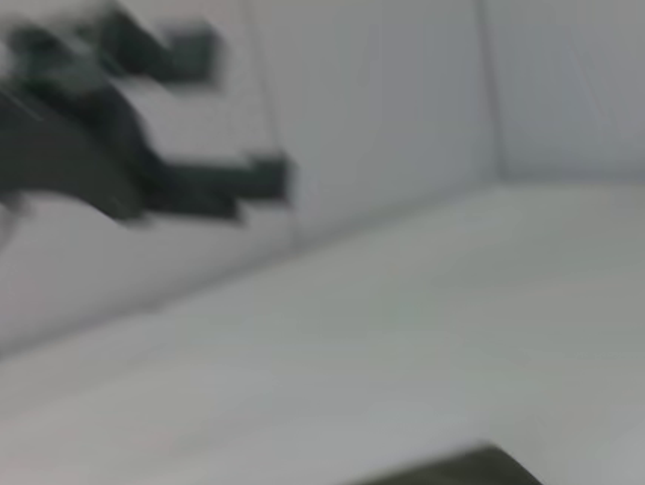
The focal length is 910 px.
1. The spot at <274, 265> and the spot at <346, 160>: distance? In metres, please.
0.167 m.
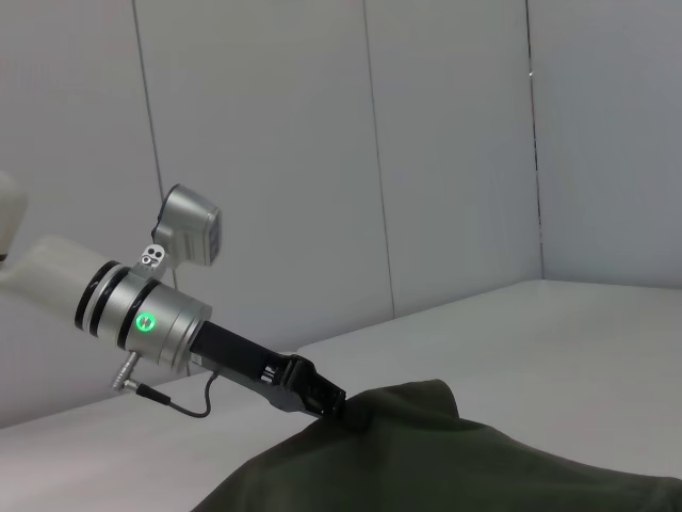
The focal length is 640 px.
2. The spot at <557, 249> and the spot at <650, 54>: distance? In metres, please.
0.390 m.
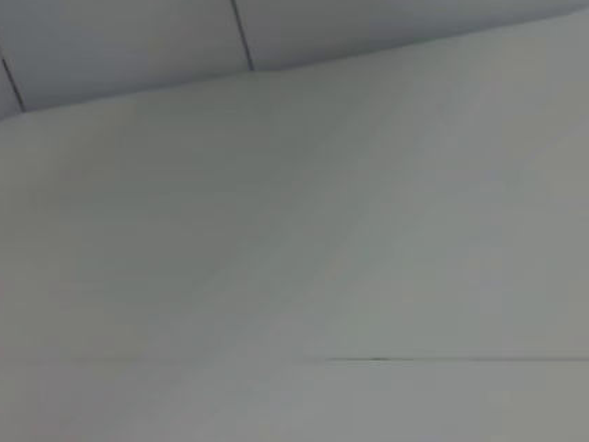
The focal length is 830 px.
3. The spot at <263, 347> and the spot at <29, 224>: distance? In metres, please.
0.369 m.
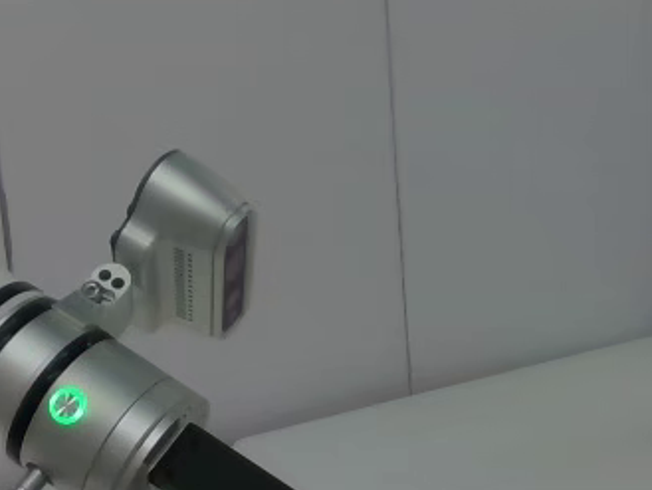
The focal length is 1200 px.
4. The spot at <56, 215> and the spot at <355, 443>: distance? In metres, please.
0.301 m.
